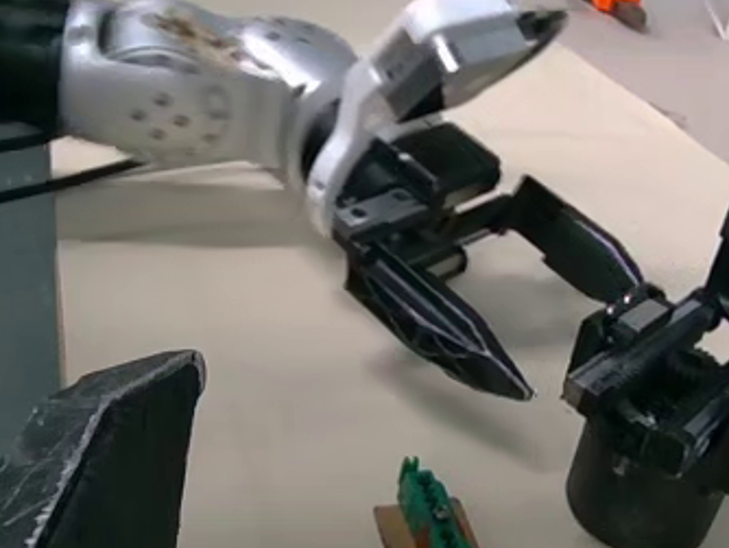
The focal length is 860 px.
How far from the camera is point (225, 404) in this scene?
281mm

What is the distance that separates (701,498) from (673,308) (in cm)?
5.3

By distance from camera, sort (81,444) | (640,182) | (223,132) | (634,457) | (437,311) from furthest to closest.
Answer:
(640,182), (223,132), (437,311), (634,457), (81,444)

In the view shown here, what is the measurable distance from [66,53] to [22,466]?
0.284 metres

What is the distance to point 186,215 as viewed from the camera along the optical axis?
0.383 m

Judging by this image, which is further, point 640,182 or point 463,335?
point 640,182

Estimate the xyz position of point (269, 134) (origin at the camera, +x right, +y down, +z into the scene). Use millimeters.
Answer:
(-36, -54, 340)

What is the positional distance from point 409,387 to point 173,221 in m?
0.140

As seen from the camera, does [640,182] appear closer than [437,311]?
No

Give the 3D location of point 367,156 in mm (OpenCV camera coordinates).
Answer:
(2, -41, 307)

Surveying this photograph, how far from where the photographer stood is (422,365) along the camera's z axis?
306 millimetres

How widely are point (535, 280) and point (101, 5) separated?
0.672ft

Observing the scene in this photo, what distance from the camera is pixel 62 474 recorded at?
0.069 metres

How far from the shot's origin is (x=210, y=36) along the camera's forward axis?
0.337 metres

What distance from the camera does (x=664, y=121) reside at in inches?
21.75

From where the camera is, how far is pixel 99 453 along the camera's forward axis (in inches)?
2.86

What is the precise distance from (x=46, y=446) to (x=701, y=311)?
201mm

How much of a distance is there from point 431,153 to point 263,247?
3.62 inches

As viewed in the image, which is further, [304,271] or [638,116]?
[638,116]

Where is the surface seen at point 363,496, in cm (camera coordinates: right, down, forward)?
(0.0, 6.6, 25.3)

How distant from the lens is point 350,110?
0.988ft

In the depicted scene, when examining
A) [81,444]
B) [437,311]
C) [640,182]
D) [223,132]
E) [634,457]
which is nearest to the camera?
[81,444]

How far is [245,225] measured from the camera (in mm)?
380
